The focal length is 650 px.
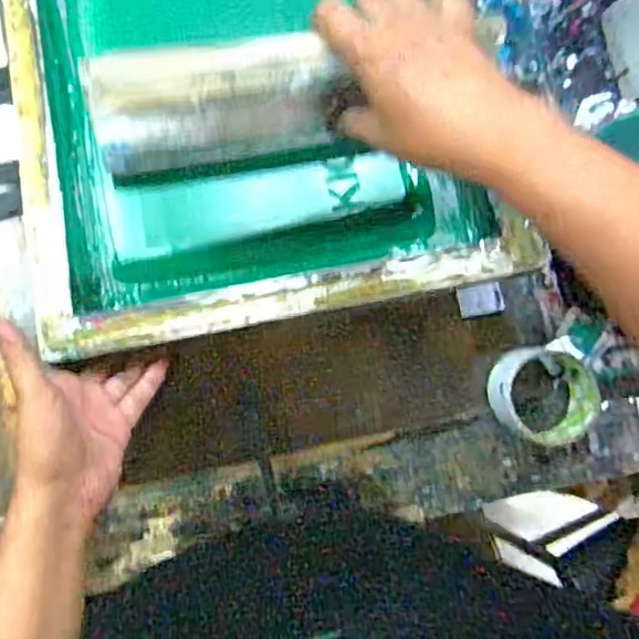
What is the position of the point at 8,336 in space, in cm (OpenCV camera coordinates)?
(-21.5, 1.1, 42.9)

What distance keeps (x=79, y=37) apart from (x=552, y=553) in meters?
0.852

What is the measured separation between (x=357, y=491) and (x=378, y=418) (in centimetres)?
6.9

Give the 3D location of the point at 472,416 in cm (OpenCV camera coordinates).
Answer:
(14.0, 8.8, 66.7)

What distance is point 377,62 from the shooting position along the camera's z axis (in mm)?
363

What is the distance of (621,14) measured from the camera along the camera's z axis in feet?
2.123

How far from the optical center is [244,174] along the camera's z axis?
1.889 feet

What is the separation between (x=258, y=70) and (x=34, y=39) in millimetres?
280

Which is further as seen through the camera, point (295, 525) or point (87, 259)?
point (295, 525)

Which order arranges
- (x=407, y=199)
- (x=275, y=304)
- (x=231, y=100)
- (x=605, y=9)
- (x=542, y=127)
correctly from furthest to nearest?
(x=605, y=9)
(x=407, y=199)
(x=275, y=304)
(x=231, y=100)
(x=542, y=127)

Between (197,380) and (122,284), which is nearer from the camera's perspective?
(122,284)

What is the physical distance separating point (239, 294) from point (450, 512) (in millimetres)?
302

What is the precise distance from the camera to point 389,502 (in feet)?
2.104

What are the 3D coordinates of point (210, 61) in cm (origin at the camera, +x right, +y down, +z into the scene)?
(-6.8, -15.7, 37.4)

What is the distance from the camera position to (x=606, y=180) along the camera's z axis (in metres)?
0.332

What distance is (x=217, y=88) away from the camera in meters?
0.388

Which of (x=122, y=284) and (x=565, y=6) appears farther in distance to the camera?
(x=565, y=6)

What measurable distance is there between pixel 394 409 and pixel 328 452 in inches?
3.01

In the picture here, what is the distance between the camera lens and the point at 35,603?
0.406 m

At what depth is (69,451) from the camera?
437 mm

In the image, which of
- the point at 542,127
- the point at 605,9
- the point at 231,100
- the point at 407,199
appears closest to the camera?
the point at 542,127

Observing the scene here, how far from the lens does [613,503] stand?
79.1 cm

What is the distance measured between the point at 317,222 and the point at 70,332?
22.7 centimetres
